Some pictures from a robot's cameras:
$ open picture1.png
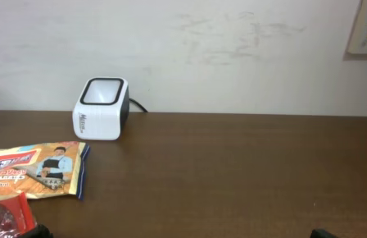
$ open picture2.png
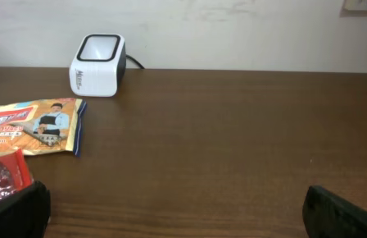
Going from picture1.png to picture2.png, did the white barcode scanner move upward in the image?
Yes
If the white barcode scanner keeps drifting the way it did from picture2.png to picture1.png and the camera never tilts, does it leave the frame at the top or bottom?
Bottom
